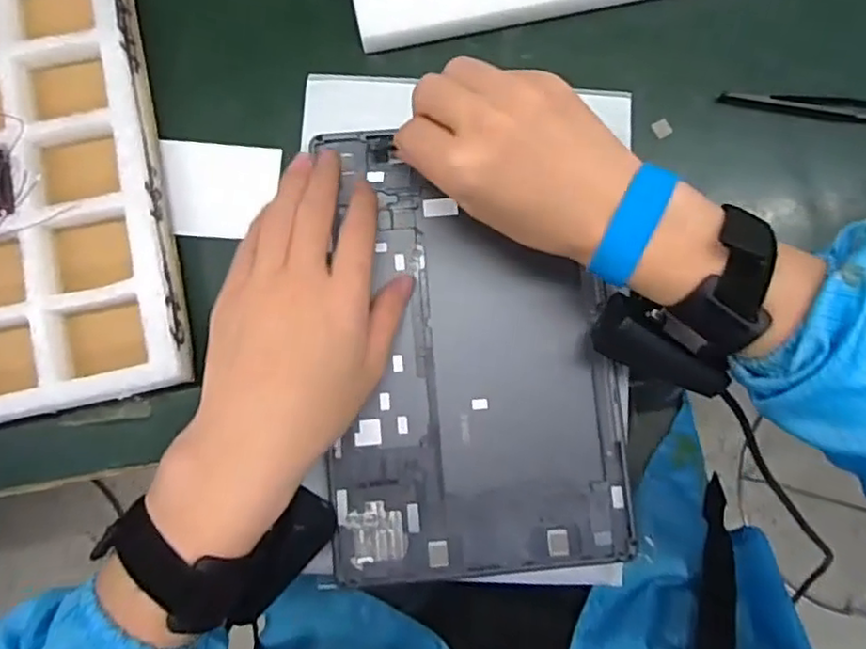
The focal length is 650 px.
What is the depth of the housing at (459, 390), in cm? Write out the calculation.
Edge pixels: (385, 132), (385, 585)
Actual size ≈ 26.3 cm
Size in pixels = 585 - 132 = 453 px
Distance from the camera = focal length * actual size / size in pixels = 650 * 26.3 / 453 = 37.7 cm
